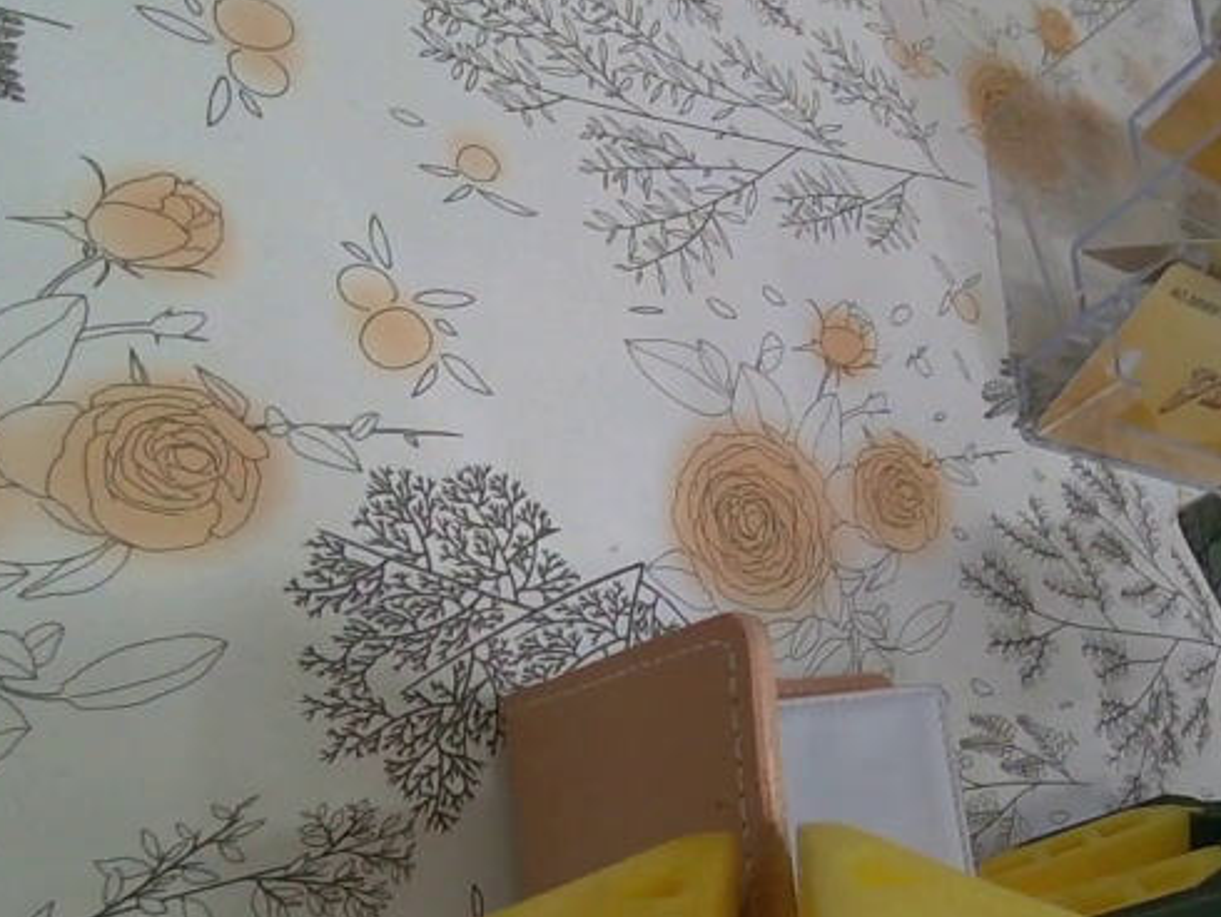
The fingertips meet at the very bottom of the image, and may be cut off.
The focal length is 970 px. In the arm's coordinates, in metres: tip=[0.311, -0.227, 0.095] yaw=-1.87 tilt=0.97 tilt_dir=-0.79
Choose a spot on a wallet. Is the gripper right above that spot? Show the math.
Wallet: pixel (656, 743)
Where the gripper would land: (490, 882)
Gap right in the picture ≈ -0.002 m
Gap up in the picture ≈ 0.015 m
Picture right, in the arm's axes = (cos(yaw), sin(yaw)) = (cos(-1.87), sin(-1.87)) = (-0.295, -0.956)
Picture up, in the arm's axes = (-sin(yaw), cos(yaw)) = (0.956, -0.295)
Move = gap right × picture right + gap up × picture up = -0.002 × (-0.295, -0.956) + 0.015 × (0.956, -0.295) = (0.015, -0.003) m
Goal = tip + move = (0.311, -0.227) + (0.015, -0.003) = (0.326, -0.230) m
Length of the move = √(0.015² + (-0.003)²) = 0.015 m
Lined up (within 0.02 m)? 0.015 < 0.02, so yes
